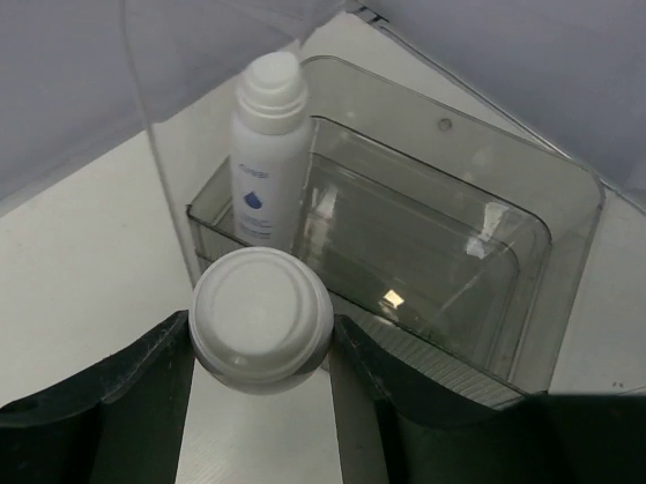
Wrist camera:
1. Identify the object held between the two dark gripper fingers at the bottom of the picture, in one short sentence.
It is a white bottle or container with a round cap, seen from its top end.
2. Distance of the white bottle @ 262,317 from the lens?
0.122 m.
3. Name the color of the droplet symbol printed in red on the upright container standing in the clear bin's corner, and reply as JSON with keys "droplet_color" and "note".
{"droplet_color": "blue", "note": "The droplet symbol is blue, not red."}
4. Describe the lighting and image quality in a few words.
Dim, slightly soft and grainy.
